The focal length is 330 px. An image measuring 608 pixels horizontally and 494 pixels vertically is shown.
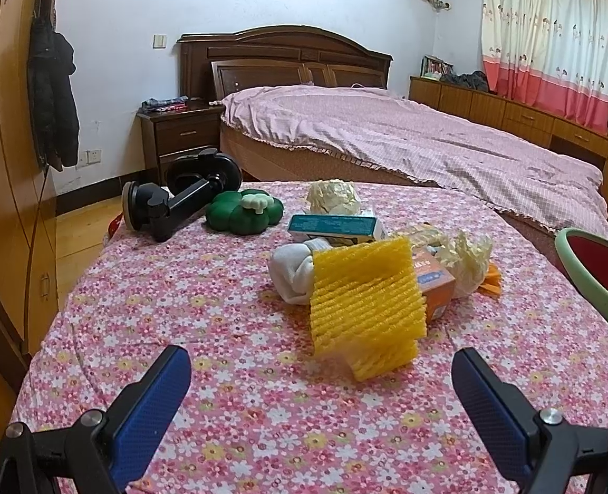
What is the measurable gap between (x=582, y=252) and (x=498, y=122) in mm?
2893

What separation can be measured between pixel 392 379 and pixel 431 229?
0.680 feet

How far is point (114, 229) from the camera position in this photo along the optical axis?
459 millimetres

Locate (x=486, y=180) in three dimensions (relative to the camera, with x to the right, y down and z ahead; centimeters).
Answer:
(54.8, -20.5, 85.2)

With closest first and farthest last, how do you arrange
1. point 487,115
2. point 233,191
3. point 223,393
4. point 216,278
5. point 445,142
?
point 223,393
point 216,278
point 233,191
point 445,142
point 487,115

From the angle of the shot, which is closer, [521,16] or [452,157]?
[452,157]

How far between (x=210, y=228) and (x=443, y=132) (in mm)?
1574

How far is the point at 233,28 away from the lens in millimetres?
1815

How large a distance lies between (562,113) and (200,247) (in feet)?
11.647

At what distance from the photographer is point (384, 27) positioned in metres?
2.611

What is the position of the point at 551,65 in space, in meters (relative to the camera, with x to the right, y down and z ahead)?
(2.445, -1.872, 2.155)

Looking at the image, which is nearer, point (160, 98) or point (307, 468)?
point (307, 468)

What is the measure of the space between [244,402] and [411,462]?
10.9 cm

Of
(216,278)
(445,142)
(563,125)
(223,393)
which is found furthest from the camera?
(563,125)

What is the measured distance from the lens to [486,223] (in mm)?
430

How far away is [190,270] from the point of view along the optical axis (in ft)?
0.991

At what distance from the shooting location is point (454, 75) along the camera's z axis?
284.9 centimetres

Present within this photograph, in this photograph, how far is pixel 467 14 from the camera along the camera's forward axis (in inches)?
103.41

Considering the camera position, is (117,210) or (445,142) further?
(117,210)

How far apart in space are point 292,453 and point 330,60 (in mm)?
2799

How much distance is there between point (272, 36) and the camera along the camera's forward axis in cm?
197.3

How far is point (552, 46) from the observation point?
2.048 meters

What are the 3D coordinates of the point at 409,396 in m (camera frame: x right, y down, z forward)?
(0.069, 0.099, 0.190)
